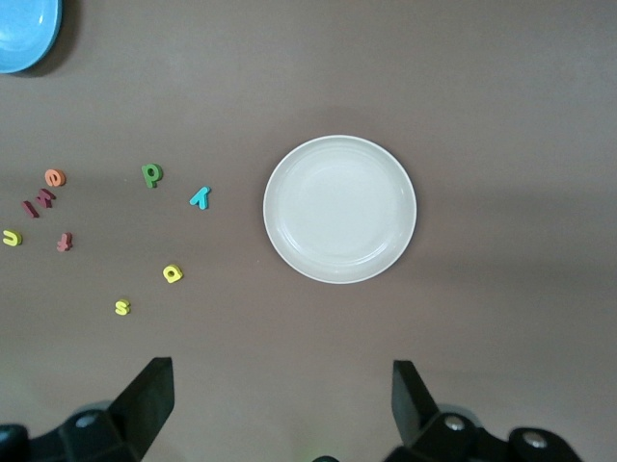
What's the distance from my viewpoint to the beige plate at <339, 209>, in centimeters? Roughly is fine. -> Roughly 50 cm.
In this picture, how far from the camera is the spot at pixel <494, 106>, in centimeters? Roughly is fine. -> It's about 44 cm away.
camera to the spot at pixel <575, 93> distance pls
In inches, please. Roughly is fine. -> Roughly 17 in from the viewpoint.
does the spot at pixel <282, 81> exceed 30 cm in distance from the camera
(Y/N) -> Y
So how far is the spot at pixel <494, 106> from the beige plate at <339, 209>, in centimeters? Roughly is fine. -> Approximately 22 cm.
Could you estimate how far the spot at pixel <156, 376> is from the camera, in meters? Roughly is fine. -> 0.13 m from the camera.
